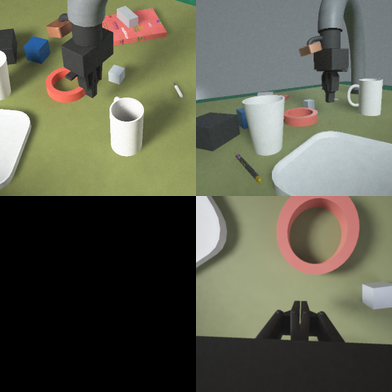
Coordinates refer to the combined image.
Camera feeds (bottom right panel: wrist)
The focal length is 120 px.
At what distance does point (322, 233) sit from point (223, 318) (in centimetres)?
22.3

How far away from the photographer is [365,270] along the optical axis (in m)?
0.179

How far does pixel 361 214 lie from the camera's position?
0.160 m

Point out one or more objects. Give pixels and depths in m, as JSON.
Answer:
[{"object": "cube", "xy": [380, 295], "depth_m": 0.156}]

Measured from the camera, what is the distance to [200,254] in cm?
18.8

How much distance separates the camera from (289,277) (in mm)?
190

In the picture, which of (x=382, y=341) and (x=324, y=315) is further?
(x=382, y=341)

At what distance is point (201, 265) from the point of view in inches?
7.74

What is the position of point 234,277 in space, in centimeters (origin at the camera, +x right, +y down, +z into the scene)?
(-9.9, -2.8, 19.7)

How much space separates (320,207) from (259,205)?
0.280 feet

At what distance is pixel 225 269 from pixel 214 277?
0.025 m

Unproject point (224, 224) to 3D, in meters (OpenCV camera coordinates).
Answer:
(-0.101, -0.101, 0.174)

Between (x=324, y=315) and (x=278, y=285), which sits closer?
(x=324, y=315)

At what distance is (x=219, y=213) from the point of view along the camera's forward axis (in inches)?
6.62

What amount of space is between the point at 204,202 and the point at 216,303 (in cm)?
15.3

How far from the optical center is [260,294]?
0.202 metres

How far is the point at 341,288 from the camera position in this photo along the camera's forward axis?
0.189 meters
